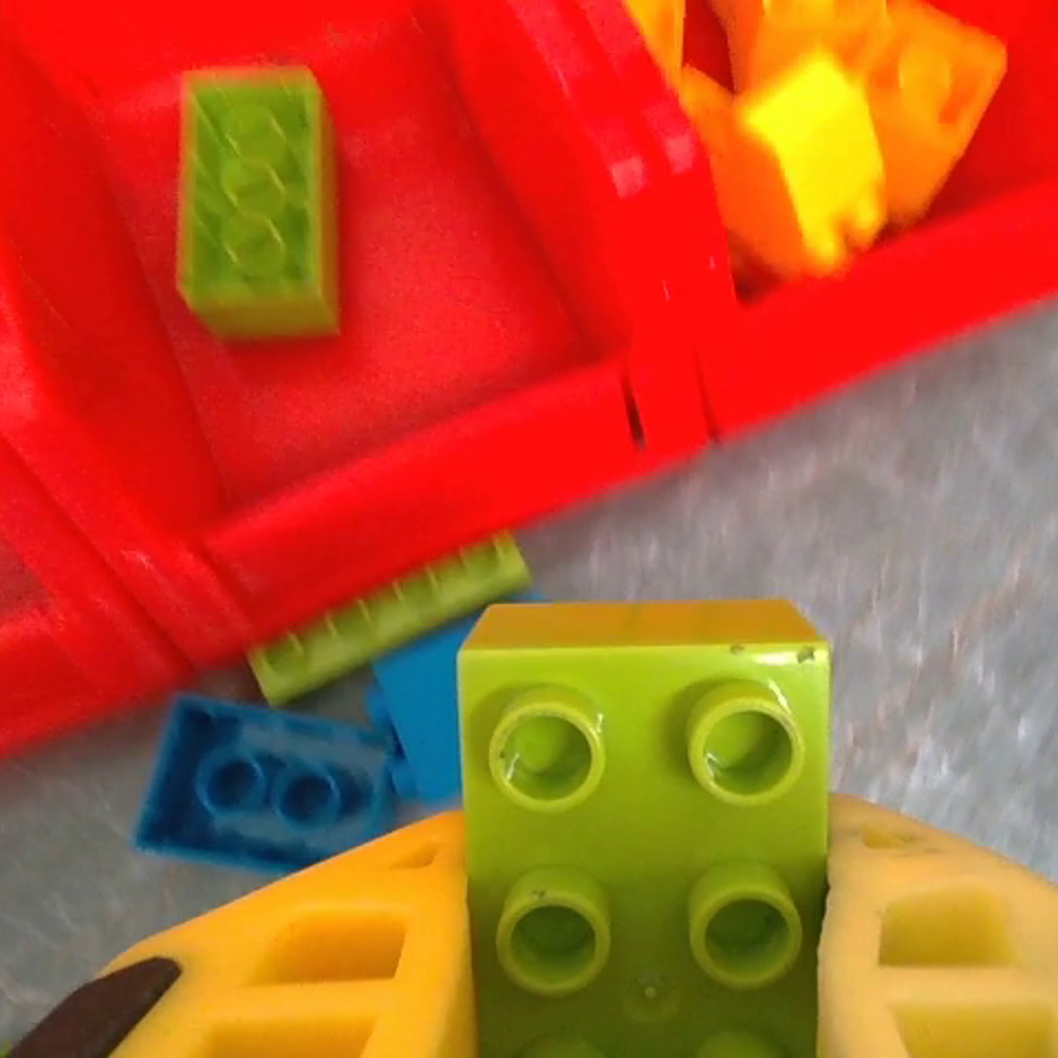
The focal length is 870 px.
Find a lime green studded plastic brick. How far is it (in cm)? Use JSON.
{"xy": [644, 743], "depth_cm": 7.4}
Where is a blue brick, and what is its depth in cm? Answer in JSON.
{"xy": [256, 787], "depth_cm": 18.2}
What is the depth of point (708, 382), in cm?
18.7
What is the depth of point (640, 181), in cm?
15.9
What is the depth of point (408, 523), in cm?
18.1
